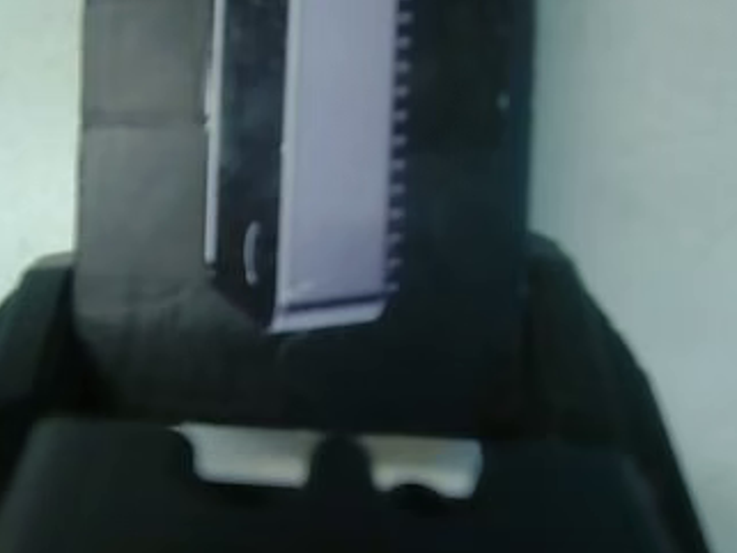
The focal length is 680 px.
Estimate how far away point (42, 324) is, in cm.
8.5
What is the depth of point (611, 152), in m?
0.13
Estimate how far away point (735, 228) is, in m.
0.13
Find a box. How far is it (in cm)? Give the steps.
Position in the image: (308, 33)
Endpoints: (84, 80), (529, 96)
Span in the image = sqrt((529 - 84)^2 + (96 - 80)^2) = 445 px
Physical span: about 5.8 cm
Depth = focal length * physical span / span in the image = 680 * 5.8 / 445 = 8.9 cm
